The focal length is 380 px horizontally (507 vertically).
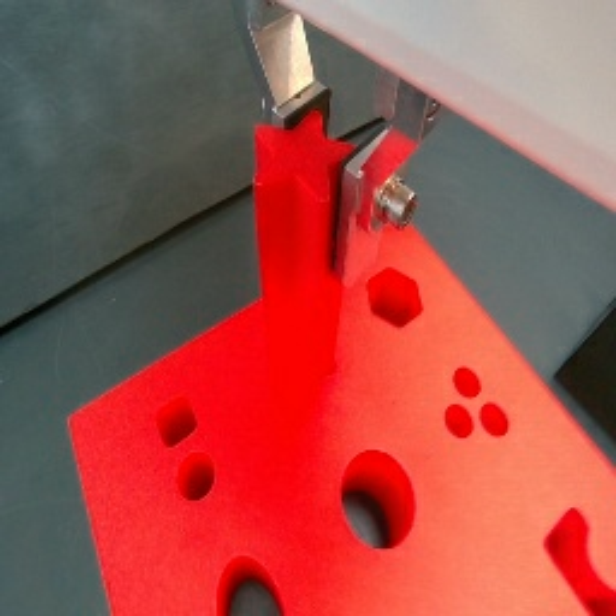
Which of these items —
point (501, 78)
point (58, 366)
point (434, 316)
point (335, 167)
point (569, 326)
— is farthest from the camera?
point (569, 326)

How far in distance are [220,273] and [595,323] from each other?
301 millimetres

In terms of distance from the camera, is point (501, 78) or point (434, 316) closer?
point (501, 78)

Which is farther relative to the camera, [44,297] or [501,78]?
[44,297]

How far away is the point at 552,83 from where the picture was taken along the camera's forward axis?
6.0 centimetres

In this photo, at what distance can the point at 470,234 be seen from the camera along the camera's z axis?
1.103 feet

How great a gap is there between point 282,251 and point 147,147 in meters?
0.216

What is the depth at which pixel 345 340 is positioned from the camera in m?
0.218

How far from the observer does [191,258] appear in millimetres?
303

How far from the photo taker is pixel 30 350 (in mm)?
258

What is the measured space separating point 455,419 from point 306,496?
0.089 m

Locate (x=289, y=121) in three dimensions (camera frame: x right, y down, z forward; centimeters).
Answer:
(-0.4, -4.7, 12.3)

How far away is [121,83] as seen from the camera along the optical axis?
27.8 centimetres

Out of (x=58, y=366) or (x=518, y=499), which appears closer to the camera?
(x=518, y=499)

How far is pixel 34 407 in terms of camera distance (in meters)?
0.240

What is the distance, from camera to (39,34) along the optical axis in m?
0.252

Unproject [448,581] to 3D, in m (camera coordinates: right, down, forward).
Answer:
(0.065, 0.089, 0.164)

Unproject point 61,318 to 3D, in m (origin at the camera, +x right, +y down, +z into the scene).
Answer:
(-0.174, 0.004, 0.271)

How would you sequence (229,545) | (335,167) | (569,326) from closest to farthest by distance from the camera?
(335,167) → (229,545) → (569,326)

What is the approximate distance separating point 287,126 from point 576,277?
311 millimetres

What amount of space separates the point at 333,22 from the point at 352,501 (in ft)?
0.617

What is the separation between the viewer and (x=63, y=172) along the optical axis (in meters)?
0.267

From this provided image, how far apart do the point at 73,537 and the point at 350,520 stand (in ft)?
0.507
